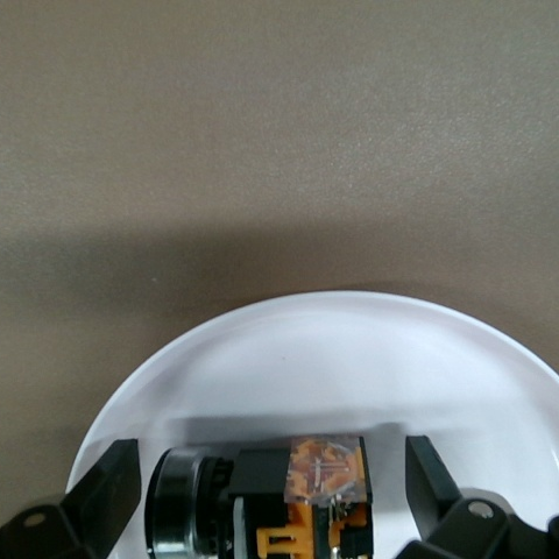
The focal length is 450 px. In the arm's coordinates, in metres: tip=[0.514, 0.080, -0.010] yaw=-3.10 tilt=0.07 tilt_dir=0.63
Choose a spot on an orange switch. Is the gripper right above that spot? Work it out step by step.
Orange switch: at (299, 501)
Going straight down, the gripper lands at: (272, 445)
Offset right in the picture ~ 0.012 m
Offset up in the picture ~ 0.003 m
Picture right, in the arm's axes = (cos(yaw), sin(yaw)) = (cos(-3.10), sin(-3.10)) = (-0.999, -0.042)
Picture up, in the arm's axes = (-sin(yaw), cos(yaw)) = (0.042, -0.999)
Move = offset right * picture right + offset up * picture up = 0.012 * (-0.999, -0.042) + 0.003 * (0.042, -0.999) = (-0.012, -0.004) m
New position = tip + move = (0.514, 0.080) + (-0.012, -0.004) = (0.502, 0.076) m
Distance to move = sqrt((-0.012)**2 + (-0.004)**2) = 0.013 m
Lined up (within 0.02 m)? 0.013 < 0.02, so yes
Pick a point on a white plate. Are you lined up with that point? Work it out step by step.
White plate: at (369, 360)
Going straight down, the gripper lands at: (272, 445)
Offset right in the picture ~ 0.035 m
Offset up in the picture ~ 0.036 m
Picture right, in the arm's axes = (cos(yaw), sin(yaw)) = (cos(-3.10), sin(-3.10)) = (-0.999, -0.042)
Picture up, in the arm's axes = (-sin(yaw), cos(yaw)) = (0.042, -0.999)
Move = offset right * picture right + offset up * picture up = 0.035 * (-0.999, -0.042) + 0.036 * (0.042, -0.999) = (-0.033, -0.037) m
New position = tip + move = (0.514, 0.080) + (-0.033, -0.037) = (0.481, 0.043) m
Distance to move = sqrt((-0.033)**2 + (-0.037)**2) = 0.050 m
Lined up (within 0.02 m)? 0.050 >= 0.02, so no
